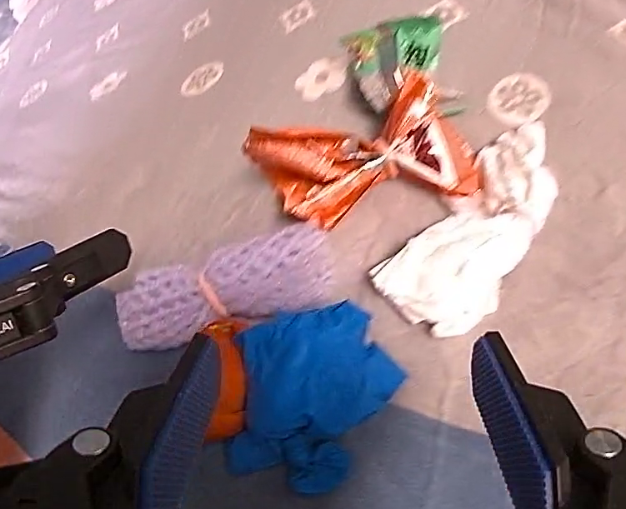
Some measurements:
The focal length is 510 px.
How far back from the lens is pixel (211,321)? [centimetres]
27.3 cm
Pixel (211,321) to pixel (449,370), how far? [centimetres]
12.7 cm
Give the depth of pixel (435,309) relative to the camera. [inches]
9.6 in
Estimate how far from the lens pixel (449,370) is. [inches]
9.4 in
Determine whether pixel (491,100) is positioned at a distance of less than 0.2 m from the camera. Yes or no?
no
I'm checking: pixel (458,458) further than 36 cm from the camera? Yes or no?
no
